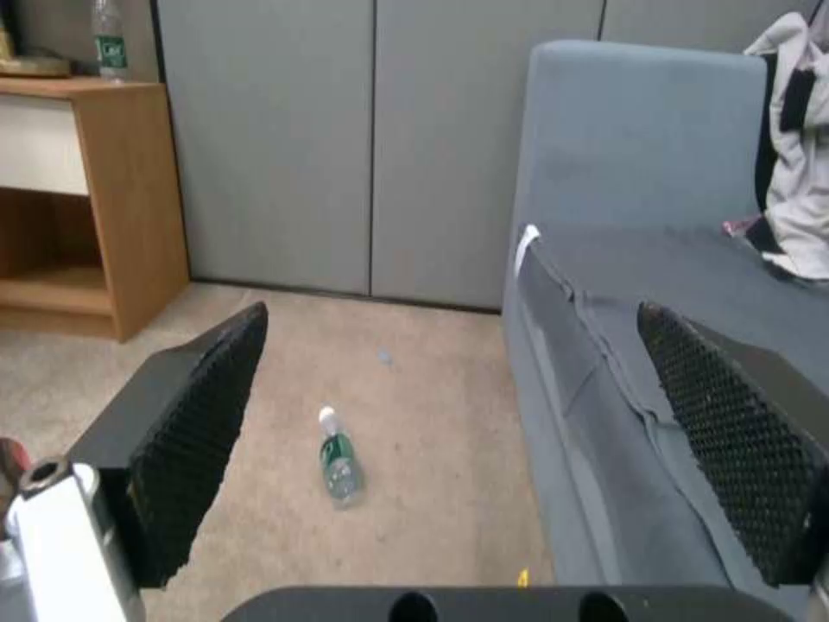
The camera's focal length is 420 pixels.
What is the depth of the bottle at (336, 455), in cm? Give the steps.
Real size ≈ 5.8 cm
Opposite edges: (320, 459), (353, 451)
Size in pixels = sqrt((353 - 320)^2 + (459 - 451)^2) = 34 px
Depth = focal length * real size / size in pixels = 420 * 5.8 / 34 = 71.6 cm
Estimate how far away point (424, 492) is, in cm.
75.2
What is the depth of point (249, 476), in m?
0.743
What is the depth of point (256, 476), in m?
0.744
